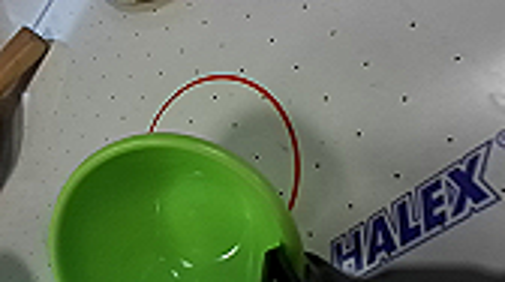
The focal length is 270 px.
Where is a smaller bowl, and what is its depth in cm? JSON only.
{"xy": [166, 220], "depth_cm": 14.7}
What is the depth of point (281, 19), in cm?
16.4
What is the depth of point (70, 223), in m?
0.128
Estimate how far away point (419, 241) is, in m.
0.118
